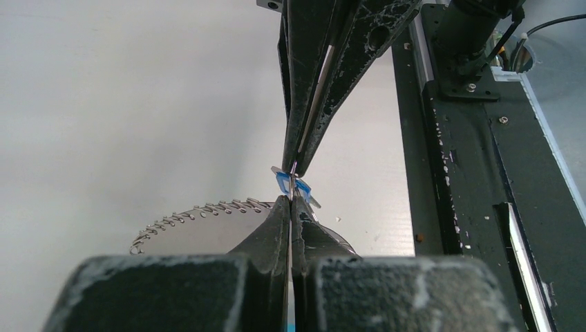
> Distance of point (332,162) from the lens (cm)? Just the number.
31.9
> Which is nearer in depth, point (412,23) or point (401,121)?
point (401,121)
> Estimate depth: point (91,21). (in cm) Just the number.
45.7
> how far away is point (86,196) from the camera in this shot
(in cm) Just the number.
29.9
